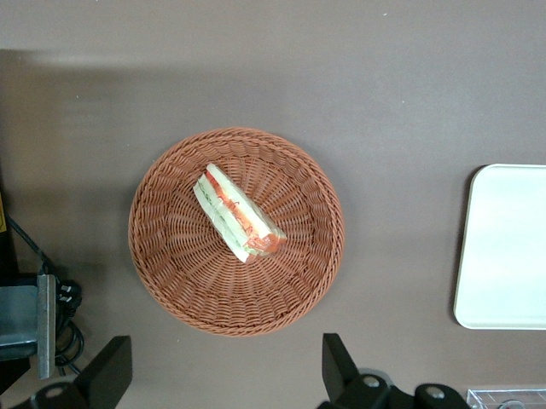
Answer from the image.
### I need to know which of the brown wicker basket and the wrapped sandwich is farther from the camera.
the brown wicker basket

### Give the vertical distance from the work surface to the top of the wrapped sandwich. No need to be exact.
roughly 13cm

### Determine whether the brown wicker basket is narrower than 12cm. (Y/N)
N

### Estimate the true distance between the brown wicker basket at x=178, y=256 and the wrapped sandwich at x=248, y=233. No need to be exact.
roughly 17cm

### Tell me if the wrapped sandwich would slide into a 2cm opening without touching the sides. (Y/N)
N

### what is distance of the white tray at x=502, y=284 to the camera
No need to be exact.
roughly 52cm

